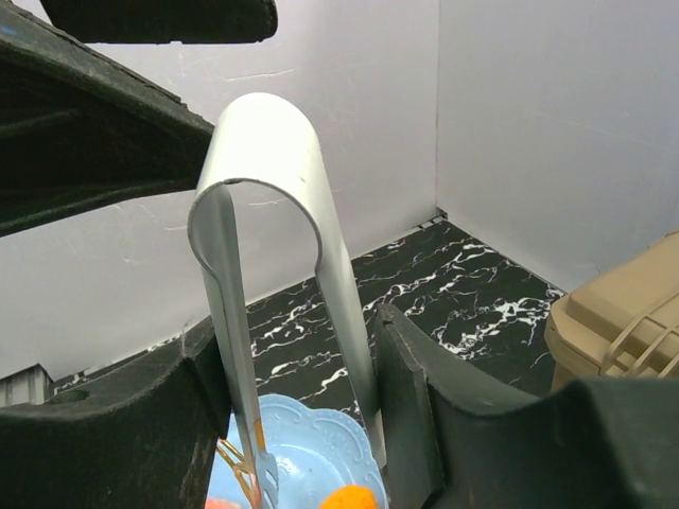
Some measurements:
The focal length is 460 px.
Distance from camera to the spot at (468, 281): does it exceed 300 mm? Answer: yes
Need the closer of the spot at (137, 353) and the spot at (401, 182) to the camera. Answer: spot at (137, 353)
What's the camera depth reading for the spot at (582, 94) (millimeters)? Answer: 598
